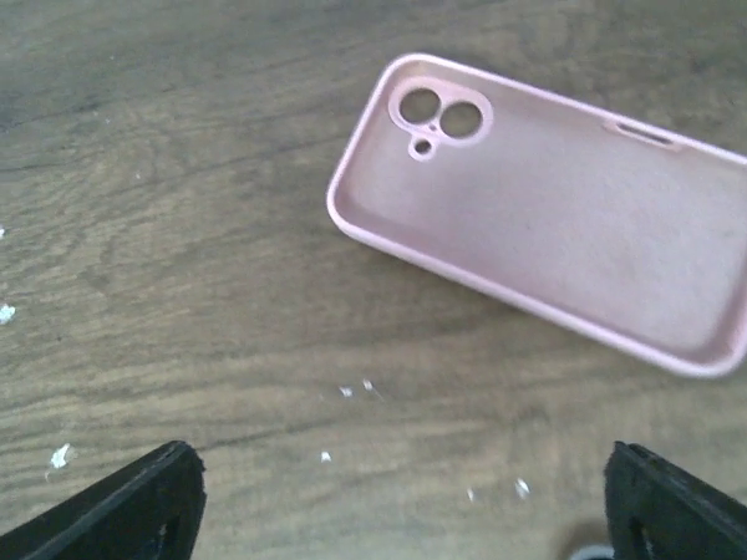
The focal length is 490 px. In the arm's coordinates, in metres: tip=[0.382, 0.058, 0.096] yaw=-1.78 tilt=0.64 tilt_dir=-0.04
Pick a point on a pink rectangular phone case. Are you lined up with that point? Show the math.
Pink rectangular phone case: pixel (631, 233)
Where the gripper would land if lowered vertically: (431, 438)
Offset right in the image ≈ 0.073 m
Offset up in the image ≈ 0.072 m
Image right, in the arm's axes = (cos(yaw), sin(yaw)) = (cos(-1.78), sin(-1.78)) = (-0.208, -0.978)
Image up, in the arm's axes = (-sin(yaw), cos(yaw)) = (0.978, -0.208)
Move = offset right · image right + offset up · image up = 0.073 · (-0.208, -0.978) + 0.072 · (0.978, -0.208) = (0.055, -0.086) m
Target = tip + move = (0.382, 0.058) + (0.055, -0.086) = (0.437, -0.028) m
Length of the move = √(0.055² + (-0.086)²) = 0.102 m
Lined up (within 0.02 m)? 0.102 ≥ 0.02, so no
